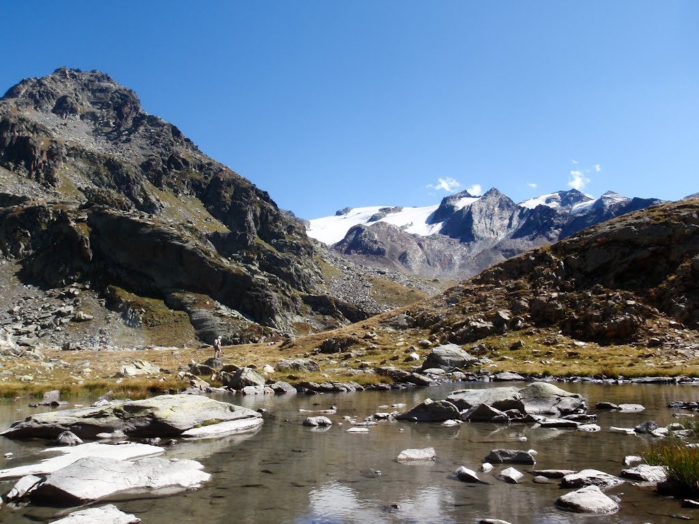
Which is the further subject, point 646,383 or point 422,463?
point 646,383

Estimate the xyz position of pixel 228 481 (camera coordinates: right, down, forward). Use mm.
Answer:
(-3471, 6288, 13336)

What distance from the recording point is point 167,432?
66.9 ft

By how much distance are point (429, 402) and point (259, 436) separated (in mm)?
9551

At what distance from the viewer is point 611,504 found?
415 inches

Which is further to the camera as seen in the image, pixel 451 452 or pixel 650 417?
pixel 650 417

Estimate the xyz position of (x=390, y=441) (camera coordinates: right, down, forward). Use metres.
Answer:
(1.68, 7.32, 18.95)

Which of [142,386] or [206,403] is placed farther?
[142,386]

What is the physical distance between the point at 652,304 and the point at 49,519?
69361 mm

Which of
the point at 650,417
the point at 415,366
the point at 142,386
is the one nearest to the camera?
the point at 650,417

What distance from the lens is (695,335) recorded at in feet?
179

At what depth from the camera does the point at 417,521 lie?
32.8ft

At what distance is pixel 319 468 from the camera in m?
14.9

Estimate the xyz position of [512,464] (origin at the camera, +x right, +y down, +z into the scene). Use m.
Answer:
(5.16, 6.41, 14.74)

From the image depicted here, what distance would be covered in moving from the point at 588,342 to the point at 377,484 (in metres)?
55.2

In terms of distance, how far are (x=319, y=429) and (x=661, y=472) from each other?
13659 millimetres

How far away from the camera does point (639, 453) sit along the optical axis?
15047 millimetres

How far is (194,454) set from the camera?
16.9 m

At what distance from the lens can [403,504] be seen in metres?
11.2

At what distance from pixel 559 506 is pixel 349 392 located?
29543 mm

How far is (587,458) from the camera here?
15219 mm

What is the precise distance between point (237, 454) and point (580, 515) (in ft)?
37.3

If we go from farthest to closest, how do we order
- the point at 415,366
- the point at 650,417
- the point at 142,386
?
the point at 415,366
the point at 142,386
the point at 650,417
